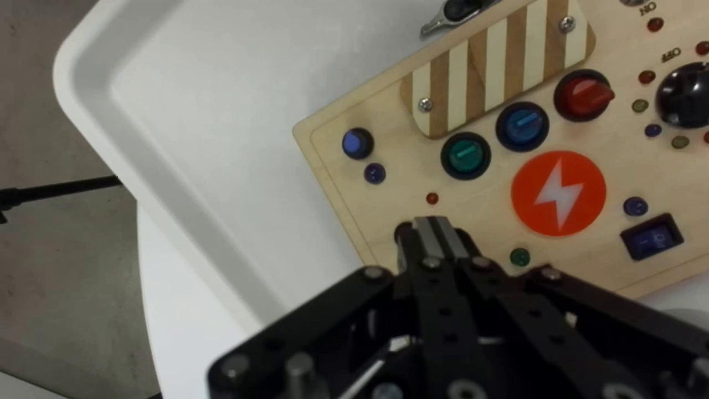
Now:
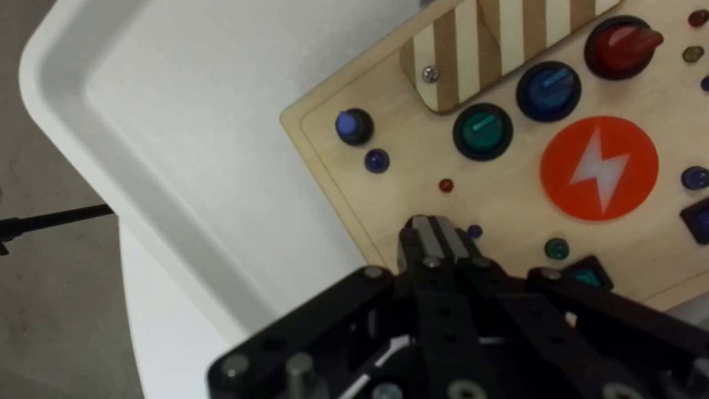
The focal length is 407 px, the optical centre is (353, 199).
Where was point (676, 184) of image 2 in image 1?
[619, 210]
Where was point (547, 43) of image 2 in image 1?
[524, 87]
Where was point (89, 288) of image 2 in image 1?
[78, 257]
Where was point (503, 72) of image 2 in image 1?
[486, 108]
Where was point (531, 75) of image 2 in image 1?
[509, 112]
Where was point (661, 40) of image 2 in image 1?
[614, 96]
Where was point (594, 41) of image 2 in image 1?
[561, 88]
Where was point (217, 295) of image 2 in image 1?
[228, 278]
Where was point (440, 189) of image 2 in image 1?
[427, 201]
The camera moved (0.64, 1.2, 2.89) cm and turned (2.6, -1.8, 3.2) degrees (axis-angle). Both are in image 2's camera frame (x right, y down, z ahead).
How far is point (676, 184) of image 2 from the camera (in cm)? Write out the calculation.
Match in image 1: (619, 210)
Lens distortion: small
With the camera's turn undone = (619, 210) rotated by (-2.6, 1.8, -3.2) degrees = (639, 213)
Parallax in x = 639 - 676 = -37 px
Pixels from centre = 639 - 353 = 286 px
Depth = (focal length * move right - pixels from centre * move ahead) / parallax = (407 * 0.64 - 286 * 2.89) / (-37) = (260.48 - 826.54) / (-37) = -566.06 / (-37) = 15.3 cm
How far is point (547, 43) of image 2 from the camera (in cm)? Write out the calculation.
Match in image 1: (524, 87)
Lens distortion: small
With the camera's turn undone = (524, 87) rotated by (-2.6, 1.8, -3.2) degrees = (531, 96)
Parallax in y = 96 - 43 = 53 px
Pixels from centre = 96 - 199 = -103 px
Depth = (focal length * move down - pixels from centre * move ahead) / parallax = (407 * 1.2 - (-103) * 2.89) / 53 = (488.4 - (-297.67)) / 53 = 786.07 / 53 = 14.8 cm
